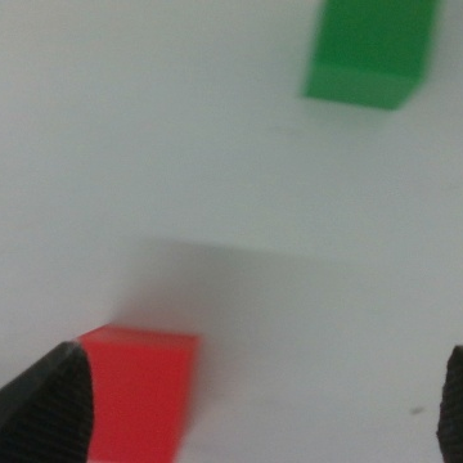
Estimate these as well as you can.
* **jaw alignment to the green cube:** Right by 4.9 centimetres, up by 4.8 centimetres.
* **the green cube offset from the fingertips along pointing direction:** 15.6 centimetres.
